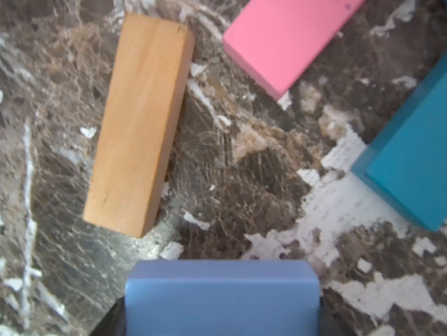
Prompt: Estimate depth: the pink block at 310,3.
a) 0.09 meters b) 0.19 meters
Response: a

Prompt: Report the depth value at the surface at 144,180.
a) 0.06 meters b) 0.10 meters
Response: b

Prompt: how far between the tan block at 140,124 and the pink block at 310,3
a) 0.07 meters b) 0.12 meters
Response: a

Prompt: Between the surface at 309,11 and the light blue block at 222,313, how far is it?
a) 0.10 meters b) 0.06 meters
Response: a

